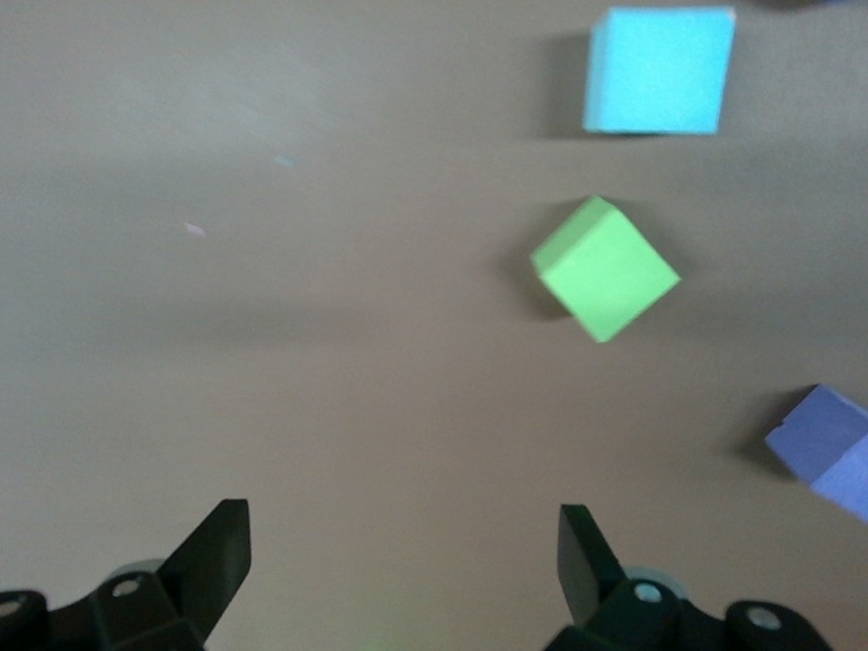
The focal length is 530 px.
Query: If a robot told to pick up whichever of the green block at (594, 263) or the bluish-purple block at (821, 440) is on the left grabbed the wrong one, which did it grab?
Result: The bluish-purple block.
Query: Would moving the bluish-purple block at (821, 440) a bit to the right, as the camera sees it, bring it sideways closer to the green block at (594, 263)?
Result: No.
